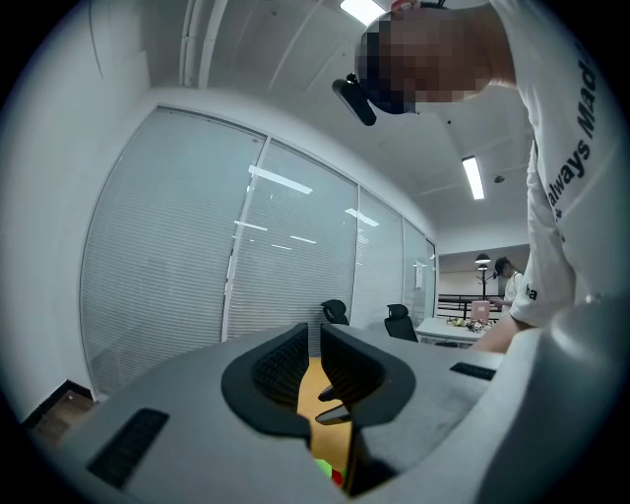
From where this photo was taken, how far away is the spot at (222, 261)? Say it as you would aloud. three feet
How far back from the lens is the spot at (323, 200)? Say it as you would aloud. four feet
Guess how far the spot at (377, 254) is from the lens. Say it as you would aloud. six feet
